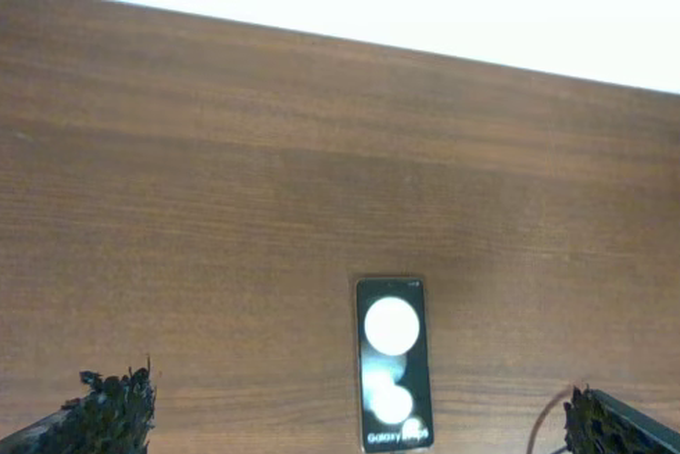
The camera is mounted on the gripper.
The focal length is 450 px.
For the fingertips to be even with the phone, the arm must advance 28.8 centimetres.
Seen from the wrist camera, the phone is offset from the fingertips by 2.5 centimetres right.
